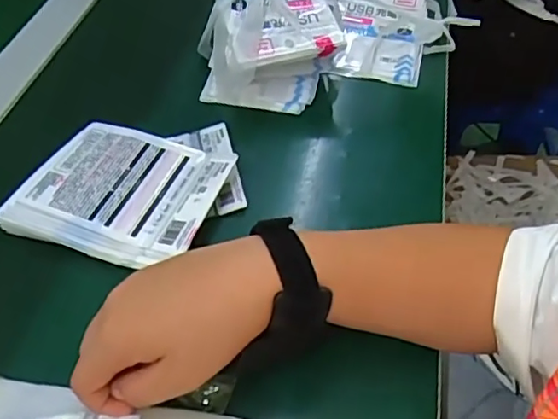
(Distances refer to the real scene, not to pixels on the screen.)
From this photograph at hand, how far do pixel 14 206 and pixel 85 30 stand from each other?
27.9cm

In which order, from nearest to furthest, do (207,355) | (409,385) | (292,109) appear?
(207,355) < (409,385) < (292,109)

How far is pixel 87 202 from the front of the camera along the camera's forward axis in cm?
45.8

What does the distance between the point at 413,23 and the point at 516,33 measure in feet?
1.088

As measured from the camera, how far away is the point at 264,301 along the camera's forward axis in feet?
1.092

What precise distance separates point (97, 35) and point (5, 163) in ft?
0.828

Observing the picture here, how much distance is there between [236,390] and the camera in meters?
0.389

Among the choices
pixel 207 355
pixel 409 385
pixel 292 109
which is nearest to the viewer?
pixel 207 355

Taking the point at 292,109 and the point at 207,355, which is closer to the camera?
the point at 207,355

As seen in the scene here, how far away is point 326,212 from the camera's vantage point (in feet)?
1.575

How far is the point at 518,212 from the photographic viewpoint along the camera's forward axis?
1036 millimetres

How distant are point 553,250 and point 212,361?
0.216 m

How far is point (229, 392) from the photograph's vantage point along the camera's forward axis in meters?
0.387

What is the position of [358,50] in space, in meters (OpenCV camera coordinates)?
(0.083, -0.166, 0.599)

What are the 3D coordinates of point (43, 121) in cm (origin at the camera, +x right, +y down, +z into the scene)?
(-29.6, -11.3, 75.7)

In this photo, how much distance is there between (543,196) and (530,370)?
28.22 inches

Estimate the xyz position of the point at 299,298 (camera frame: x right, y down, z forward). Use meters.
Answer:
(0.012, 0.049, 0.338)

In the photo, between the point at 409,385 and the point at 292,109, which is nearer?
the point at 409,385

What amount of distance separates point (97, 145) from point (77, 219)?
0.075 m

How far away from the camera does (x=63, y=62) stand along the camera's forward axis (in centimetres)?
69.6

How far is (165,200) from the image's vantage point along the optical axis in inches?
18.23

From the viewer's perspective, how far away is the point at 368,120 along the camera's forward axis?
0.547 meters

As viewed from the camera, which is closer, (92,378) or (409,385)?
(92,378)
